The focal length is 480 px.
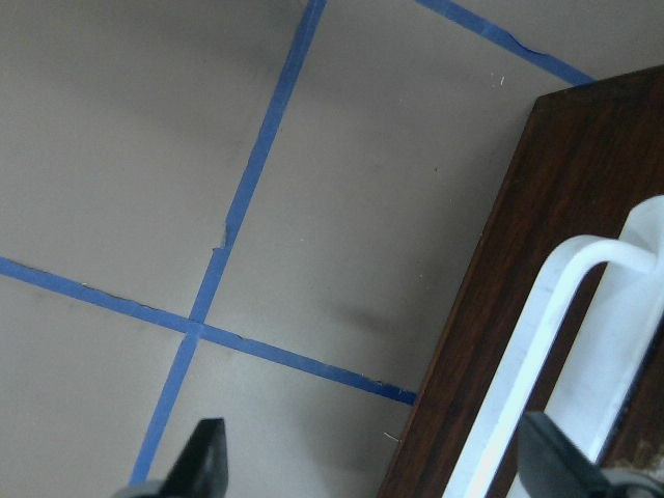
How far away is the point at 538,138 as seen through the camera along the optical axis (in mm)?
294

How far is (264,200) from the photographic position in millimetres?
299

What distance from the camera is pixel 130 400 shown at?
30.7cm

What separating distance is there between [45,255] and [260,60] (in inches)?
6.81

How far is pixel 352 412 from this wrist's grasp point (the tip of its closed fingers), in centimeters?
18.2

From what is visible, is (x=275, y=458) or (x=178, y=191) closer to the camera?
(x=178, y=191)

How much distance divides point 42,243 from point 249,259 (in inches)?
4.77

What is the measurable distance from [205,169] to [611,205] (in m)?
0.217

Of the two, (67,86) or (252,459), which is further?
(252,459)

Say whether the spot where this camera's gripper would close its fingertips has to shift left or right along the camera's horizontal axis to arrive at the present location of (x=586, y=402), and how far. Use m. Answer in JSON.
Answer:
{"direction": "right", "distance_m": 0.075}

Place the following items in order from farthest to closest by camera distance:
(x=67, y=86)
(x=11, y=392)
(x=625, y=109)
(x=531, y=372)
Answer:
(x=11, y=392), (x=67, y=86), (x=625, y=109), (x=531, y=372)

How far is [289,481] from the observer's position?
1.098 ft

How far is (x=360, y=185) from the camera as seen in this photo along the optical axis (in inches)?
12.08

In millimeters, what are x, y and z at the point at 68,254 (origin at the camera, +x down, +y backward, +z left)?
(5, -286, 161)

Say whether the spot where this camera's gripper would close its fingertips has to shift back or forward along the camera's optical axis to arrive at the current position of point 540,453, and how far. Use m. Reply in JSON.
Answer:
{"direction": "back", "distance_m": 0.028}

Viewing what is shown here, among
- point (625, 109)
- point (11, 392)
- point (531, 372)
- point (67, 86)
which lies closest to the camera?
point (531, 372)

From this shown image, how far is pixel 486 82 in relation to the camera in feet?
1.013

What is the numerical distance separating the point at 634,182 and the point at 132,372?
11.58 inches

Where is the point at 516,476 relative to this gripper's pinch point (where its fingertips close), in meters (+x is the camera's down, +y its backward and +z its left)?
(0.036, -0.040, -0.064)

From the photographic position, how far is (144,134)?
281 millimetres

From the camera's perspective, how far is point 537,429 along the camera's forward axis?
133 mm

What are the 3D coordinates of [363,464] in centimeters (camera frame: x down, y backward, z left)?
(15.6, -34.2, -1.8)

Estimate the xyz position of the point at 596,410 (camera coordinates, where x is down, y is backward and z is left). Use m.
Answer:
(0.055, -0.160, -0.086)

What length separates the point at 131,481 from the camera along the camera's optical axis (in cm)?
31.6

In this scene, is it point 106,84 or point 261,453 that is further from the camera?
point 261,453

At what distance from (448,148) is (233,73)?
14.2 cm

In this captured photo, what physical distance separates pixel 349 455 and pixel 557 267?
238 millimetres
